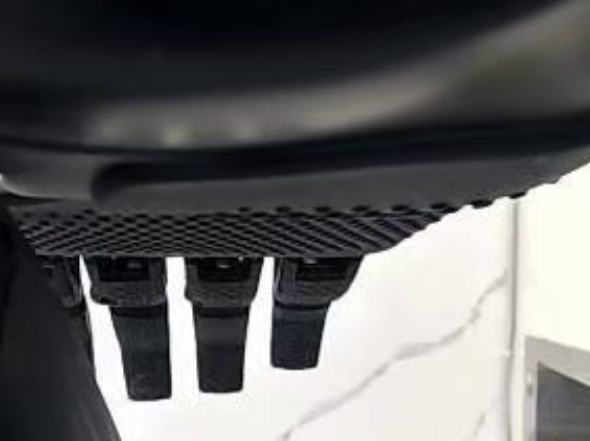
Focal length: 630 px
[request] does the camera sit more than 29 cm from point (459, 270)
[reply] Yes
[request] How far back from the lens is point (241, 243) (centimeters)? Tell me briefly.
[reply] About 10.8 cm.
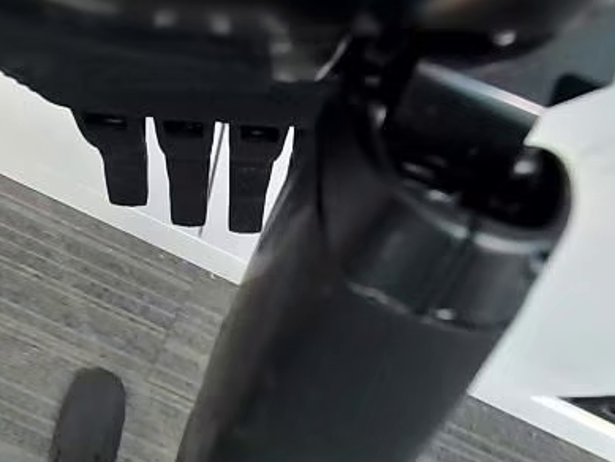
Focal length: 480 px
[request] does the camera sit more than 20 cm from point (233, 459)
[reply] No
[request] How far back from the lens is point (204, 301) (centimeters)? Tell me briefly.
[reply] About 63.1 cm.
